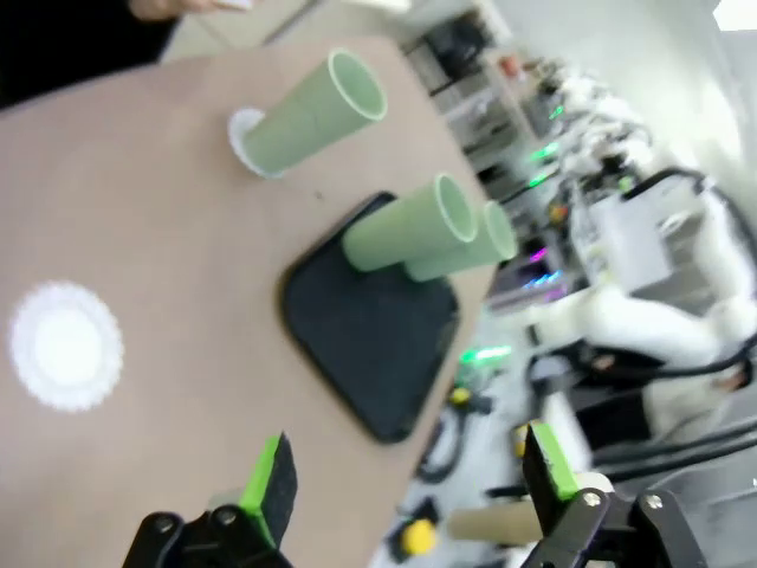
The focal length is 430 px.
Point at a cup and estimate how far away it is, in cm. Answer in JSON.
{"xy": [432, 219], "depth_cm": 47.4}
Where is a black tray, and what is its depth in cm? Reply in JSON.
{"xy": [376, 330], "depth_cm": 57.3}
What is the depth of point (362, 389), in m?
0.518
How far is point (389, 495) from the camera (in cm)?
49.9
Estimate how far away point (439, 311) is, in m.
0.708
